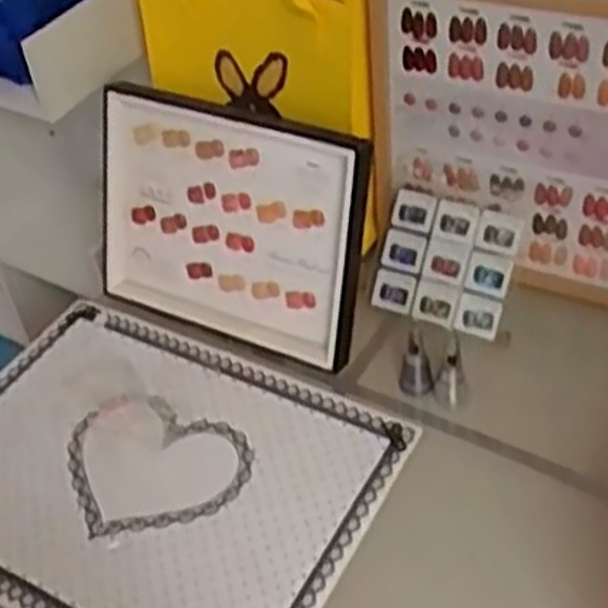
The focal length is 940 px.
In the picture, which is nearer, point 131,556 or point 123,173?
point 131,556

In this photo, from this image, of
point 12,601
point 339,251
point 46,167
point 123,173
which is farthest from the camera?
point 46,167

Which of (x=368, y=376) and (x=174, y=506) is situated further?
(x=368, y=376)

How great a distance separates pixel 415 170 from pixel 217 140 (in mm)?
200

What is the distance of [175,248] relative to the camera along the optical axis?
93.4 centimetres

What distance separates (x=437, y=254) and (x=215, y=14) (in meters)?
0.315

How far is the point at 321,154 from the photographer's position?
2.615ft

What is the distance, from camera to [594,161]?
831 mm

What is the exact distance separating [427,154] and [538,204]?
0.378 feet

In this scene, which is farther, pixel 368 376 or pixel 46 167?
pixel 46 167

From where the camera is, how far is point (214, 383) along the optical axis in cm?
89.6

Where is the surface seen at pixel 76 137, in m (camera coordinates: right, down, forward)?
(-0.272, -0.198, 1.109)

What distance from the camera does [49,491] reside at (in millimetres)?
821

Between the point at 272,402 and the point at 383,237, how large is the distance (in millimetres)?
204

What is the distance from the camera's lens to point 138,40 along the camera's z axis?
3.136 feet

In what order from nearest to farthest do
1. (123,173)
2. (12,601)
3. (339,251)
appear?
(12,601)
(339,251)
(123,173)

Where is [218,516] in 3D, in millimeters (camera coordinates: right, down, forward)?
(-70, 172, 791)

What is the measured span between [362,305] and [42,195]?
47.9cm

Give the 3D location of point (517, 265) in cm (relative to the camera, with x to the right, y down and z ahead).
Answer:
(20.9, -3.8, 92.2)

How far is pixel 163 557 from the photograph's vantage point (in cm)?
77.2

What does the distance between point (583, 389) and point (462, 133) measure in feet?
0.862

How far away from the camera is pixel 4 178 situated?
1157 mm

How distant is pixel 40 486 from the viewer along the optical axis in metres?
0.828
